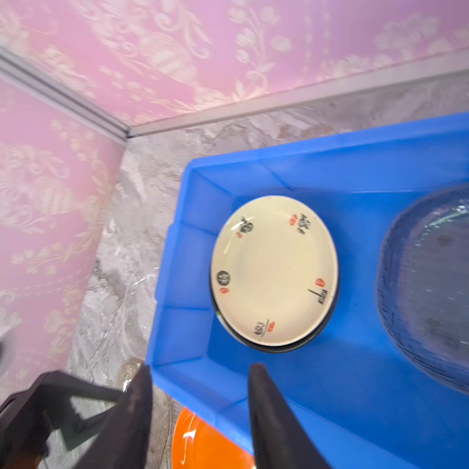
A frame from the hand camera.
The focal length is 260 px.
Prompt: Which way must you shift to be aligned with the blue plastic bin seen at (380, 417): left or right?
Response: right

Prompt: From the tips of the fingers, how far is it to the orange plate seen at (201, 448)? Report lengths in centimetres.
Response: 31 centimeters

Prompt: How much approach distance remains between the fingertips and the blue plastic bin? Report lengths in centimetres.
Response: 7 centimeters

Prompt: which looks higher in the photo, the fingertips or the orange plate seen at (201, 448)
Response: the fingertips

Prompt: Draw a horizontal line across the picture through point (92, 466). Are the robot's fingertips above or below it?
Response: above

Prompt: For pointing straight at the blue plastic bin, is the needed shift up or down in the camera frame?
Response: down

